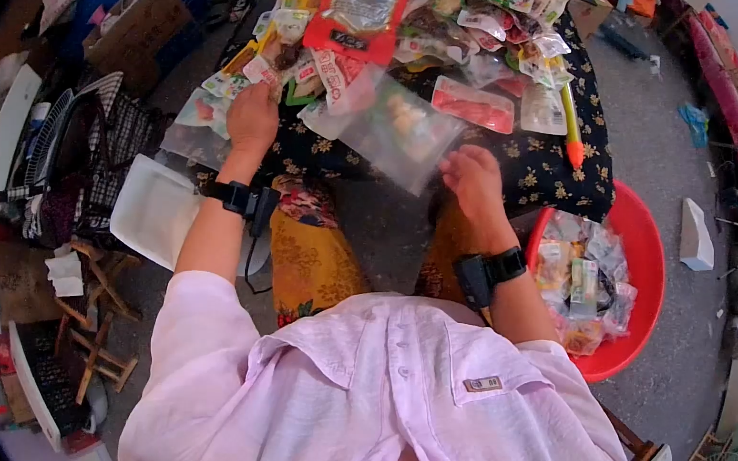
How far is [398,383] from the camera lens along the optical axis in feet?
0.716

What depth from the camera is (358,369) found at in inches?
9.00

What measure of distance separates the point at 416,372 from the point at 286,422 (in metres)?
0.120

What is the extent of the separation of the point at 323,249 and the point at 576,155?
1.484ft

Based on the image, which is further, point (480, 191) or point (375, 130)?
point (375, 130)

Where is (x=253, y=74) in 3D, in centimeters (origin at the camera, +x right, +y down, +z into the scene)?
(-20.3, -26.4, 42.1)

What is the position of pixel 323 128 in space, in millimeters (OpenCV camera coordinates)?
(-72, -157, 429)

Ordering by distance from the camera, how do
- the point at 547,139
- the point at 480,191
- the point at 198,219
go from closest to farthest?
the point at 198,219 → the point at 480,191 → the point at 547,139

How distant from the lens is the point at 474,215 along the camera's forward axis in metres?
0.362

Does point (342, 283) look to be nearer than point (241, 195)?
No

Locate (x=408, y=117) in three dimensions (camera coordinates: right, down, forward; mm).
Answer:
(57, -169, 411)

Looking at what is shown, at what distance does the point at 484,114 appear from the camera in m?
0.420

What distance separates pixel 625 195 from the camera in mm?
703

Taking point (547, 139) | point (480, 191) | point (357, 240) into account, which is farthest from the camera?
point (357, 240)

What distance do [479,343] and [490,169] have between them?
22.3 centimetres

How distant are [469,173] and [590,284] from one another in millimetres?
738

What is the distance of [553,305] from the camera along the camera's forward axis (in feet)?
2.444

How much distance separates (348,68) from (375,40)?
67 mm

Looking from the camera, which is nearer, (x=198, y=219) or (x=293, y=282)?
(x=198, y=219)

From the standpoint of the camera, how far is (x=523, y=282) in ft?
1.070

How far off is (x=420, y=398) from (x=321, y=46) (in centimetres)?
48.5

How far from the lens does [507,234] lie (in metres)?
0.342

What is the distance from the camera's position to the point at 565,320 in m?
0.719
